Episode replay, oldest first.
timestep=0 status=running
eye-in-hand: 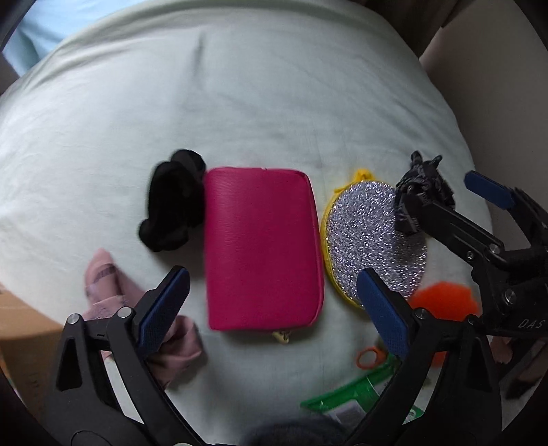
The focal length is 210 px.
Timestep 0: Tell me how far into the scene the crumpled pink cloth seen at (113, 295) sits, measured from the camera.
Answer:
8.1 cm.
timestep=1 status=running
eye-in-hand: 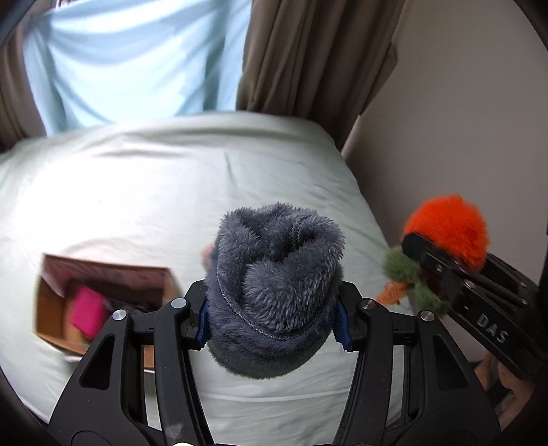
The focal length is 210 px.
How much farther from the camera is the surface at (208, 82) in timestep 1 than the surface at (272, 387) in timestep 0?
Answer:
66.8 cm.
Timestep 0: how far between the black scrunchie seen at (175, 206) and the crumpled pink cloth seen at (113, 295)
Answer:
6.0 cm.
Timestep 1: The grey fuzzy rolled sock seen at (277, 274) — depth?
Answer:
7.8 cm.
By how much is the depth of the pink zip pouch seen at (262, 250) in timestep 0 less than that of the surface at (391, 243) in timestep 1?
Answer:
56.1 cm.
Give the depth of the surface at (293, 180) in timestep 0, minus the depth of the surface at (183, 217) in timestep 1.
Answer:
-34.3 cm.
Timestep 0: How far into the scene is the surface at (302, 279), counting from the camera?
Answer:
10.7 cm.
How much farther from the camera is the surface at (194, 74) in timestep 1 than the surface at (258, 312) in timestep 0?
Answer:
61.9 cm.
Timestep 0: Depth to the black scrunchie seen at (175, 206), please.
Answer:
10.0 cm.
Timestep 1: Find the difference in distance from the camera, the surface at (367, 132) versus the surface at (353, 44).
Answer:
19.4 cm.
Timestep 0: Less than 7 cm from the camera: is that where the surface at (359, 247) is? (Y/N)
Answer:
N.
